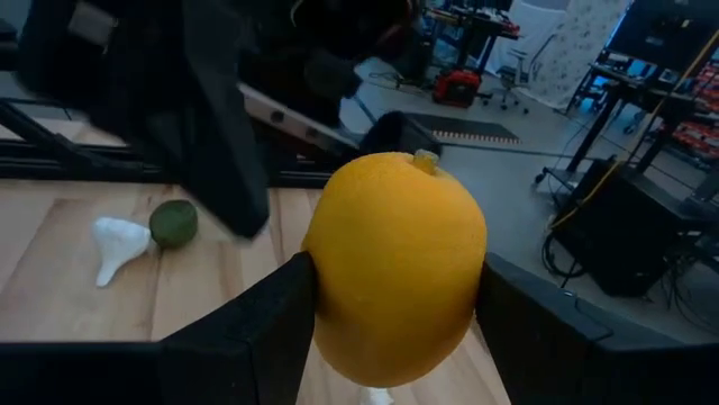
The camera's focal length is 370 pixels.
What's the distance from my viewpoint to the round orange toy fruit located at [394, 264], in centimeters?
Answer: Approx. 8.6cm.
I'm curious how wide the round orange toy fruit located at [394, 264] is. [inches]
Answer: Approx. 1.7in.
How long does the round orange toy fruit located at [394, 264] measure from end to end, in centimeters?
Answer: Approx. 6.3cm.
